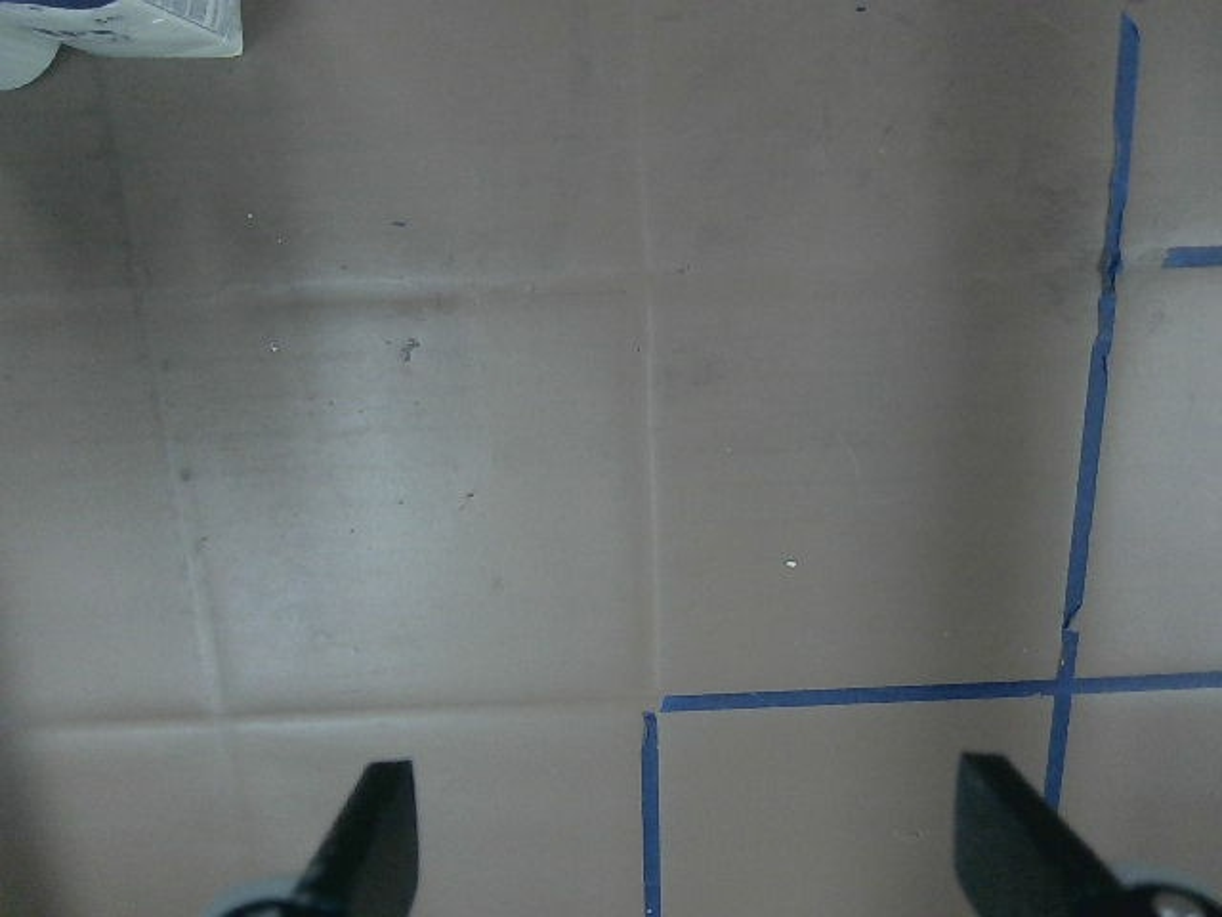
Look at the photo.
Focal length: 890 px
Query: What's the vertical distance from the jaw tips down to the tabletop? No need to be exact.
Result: around 31 centimetres
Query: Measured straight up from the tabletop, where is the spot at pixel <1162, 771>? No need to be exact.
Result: around 0 centimetres
